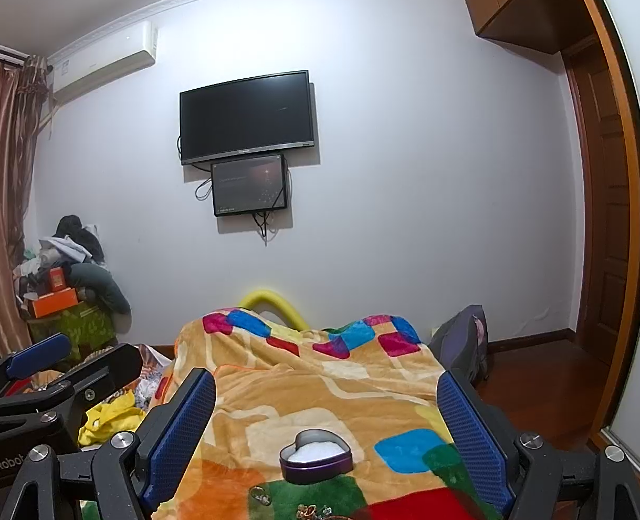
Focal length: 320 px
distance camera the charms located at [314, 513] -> 0.30 m
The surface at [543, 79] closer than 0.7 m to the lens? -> no
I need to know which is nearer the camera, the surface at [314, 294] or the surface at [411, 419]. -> the surface at [411, 419]
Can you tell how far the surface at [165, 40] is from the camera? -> 1.56 m
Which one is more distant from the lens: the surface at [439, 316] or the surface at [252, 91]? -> the surface at [439, 316]
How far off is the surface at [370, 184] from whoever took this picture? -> 1.69 m
